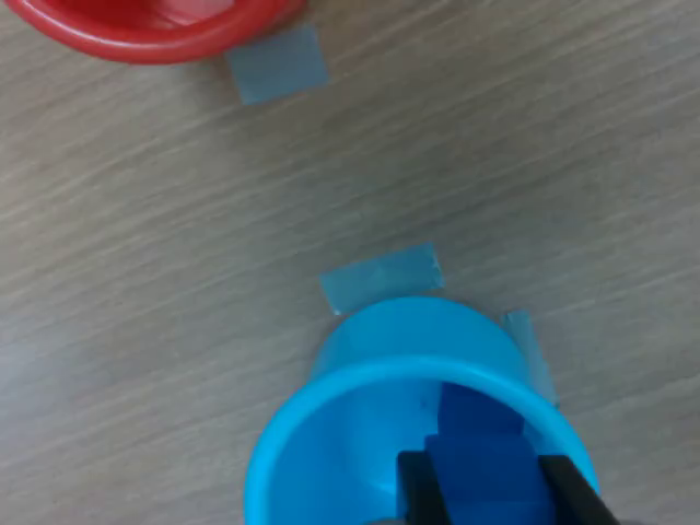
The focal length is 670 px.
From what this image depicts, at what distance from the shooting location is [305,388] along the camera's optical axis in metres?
0.183

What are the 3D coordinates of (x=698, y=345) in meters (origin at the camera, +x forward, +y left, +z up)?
(0.242, -0.125, -0.029)

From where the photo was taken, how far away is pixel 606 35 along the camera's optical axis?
21.5 cm

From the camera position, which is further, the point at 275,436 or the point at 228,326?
the point at 228,326

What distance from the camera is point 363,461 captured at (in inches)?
10.45

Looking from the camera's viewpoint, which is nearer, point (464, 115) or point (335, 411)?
point (464, 115)

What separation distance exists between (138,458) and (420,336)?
5.94 inches

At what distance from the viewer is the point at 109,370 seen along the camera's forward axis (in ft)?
0.889

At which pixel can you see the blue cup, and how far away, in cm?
(327, 438), 25.0 cm

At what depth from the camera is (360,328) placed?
226 mm

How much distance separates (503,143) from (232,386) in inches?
5.50

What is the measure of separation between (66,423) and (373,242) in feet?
0.498

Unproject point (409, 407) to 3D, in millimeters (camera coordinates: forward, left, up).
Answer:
(259, -23, -55)

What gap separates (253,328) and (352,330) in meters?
0.049

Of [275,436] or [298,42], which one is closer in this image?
[275,436]

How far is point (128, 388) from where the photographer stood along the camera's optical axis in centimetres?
27.3

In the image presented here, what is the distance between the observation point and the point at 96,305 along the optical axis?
263 millimetres

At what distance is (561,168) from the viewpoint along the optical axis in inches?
9.00
